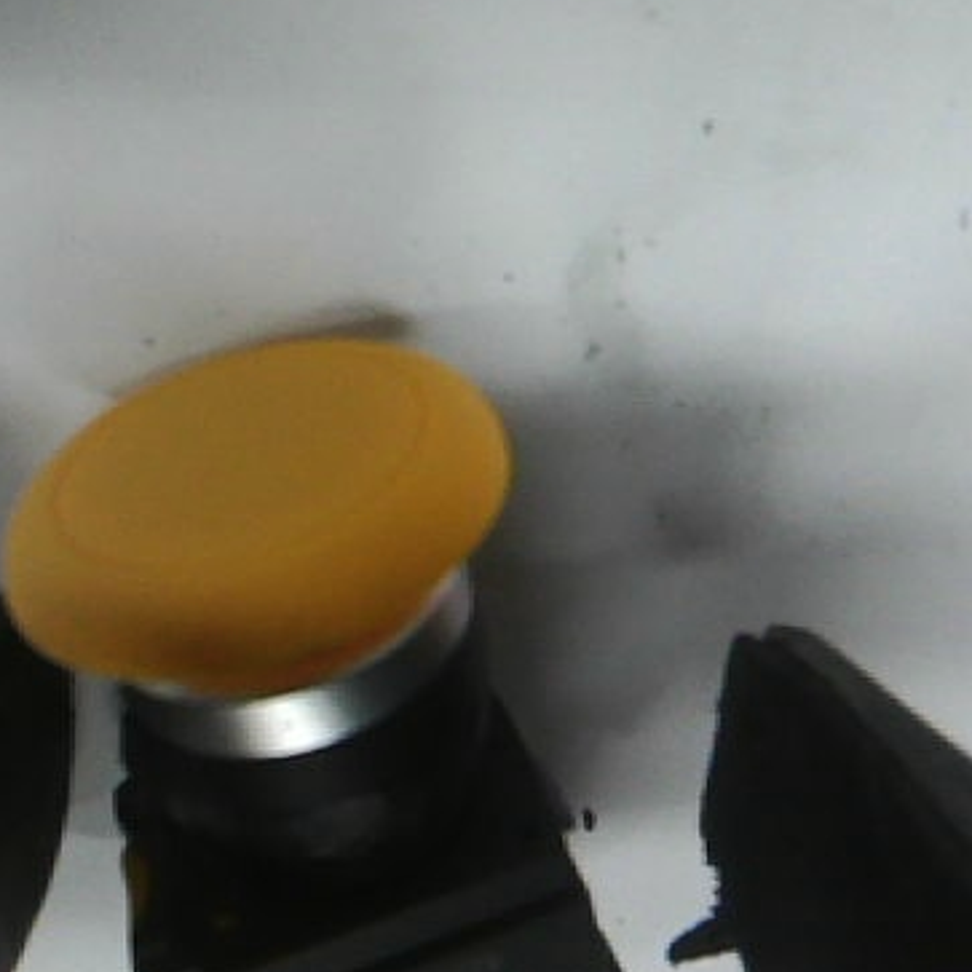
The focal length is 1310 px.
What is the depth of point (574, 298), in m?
0.121
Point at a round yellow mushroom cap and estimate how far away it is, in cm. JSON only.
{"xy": [253, 523], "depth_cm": 9.4}
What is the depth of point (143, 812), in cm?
11.1
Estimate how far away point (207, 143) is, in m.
0.108
